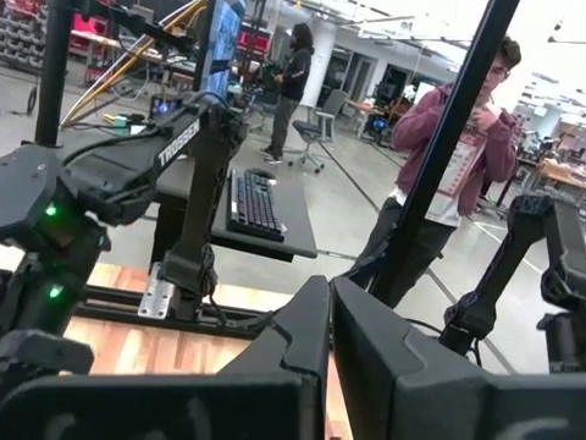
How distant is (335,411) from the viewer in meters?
0.710

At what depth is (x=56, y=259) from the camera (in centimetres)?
32.7

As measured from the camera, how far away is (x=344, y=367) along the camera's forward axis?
0.283 ft

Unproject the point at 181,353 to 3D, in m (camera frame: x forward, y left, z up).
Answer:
(0.749, 0.213, -0.255)

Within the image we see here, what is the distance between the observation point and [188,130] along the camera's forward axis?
0.493 m

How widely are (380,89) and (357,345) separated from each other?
18.523 ft

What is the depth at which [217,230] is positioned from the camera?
1093 mm

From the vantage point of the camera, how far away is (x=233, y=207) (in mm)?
1171

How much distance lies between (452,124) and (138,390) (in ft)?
2.200

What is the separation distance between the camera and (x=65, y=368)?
0.312 meters

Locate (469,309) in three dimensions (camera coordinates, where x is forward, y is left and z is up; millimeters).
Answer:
(858, -386, -196)

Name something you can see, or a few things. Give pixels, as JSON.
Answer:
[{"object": "person", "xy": [498, 144]}]

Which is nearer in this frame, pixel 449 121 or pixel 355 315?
pixel 355 315

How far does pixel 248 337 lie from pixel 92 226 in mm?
529

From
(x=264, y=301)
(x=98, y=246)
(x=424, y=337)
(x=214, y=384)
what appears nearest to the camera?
(x=214, y=384)

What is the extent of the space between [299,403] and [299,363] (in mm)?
26

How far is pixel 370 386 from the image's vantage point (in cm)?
6.9

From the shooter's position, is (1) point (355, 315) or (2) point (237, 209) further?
(2) point (237, 209)
